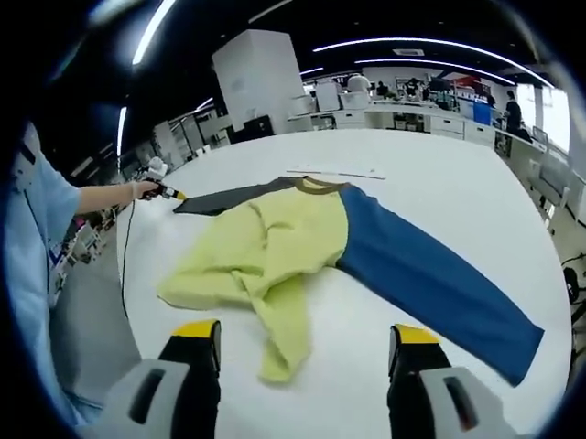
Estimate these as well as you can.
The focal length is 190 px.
Measured from the camera, the surface at 405,283 is 0.7ft away.
Along the camera's viewing axis, the surface at 333,327 is 0.6ft out.
The estimated depth of the surface at 309,122 from the camera is 9.4ft.
The surface at 226,169 appears at a camera distance of 2.6ft.
The surface at 254,127 is at a depth of 8.2ft.
From the lens, the surface at 390,126 is about 11.7ft away.
From the viewpoint of this photo, the surface at 187,149 is 15.3ft away.
